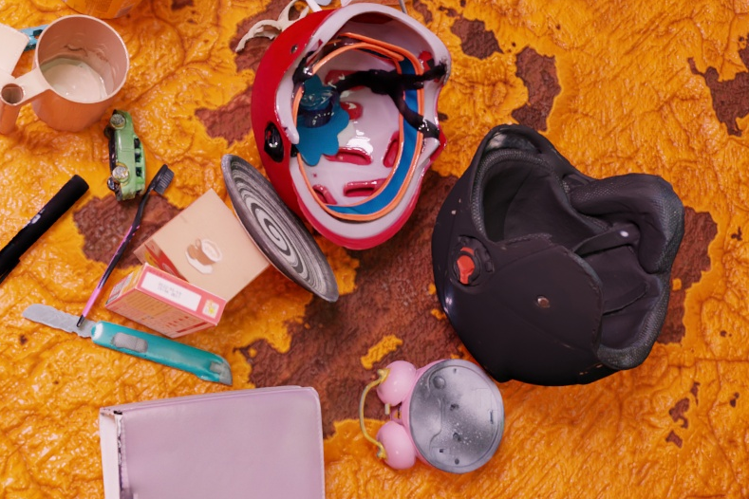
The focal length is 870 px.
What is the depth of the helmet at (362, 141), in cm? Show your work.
Edges: (353, 3), (353, 249)
Actual span parallel to the image plane ≈ 25.4 cm
Span in the image = 249 - 3 = 246 px
Depth = focal length × actual span / span in the image = 870 × 25.4 / 246 = 89.8 cm
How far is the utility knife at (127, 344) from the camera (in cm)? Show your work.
Edges: (26, 307), (232, 376)
Actual span parallel to the image plane ≈ 21.1 cm
Span in the image = √((232 - 26)² + (376 - 307)²) = 217 px
Depth = focal length × actual span / span in the image = 870 × 21.1 / 217 = 84.6 cm
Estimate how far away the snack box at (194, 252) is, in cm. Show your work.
Edges: (139, 261), (217, 194)
Actual span parallel to the image plane ≈ 9.9 cm
Span in the image = √((217 - 139)² + (261 - 194)²) = 103 px
Depth = focal length × actual span / span in the image = 870 × 9.9 / 103 = 83.6 cm
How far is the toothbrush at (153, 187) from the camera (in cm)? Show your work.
Edges: (171, 170), (76, 323)
Actual span parallel to the image plane ≈ 17.7 cm
Span in the image = √((171 - 76)² + (323 - 170)²) = 180 px
Depth = focal length × actual span / span in the image = 870 × 17.7 / 180 = 85.5 cm
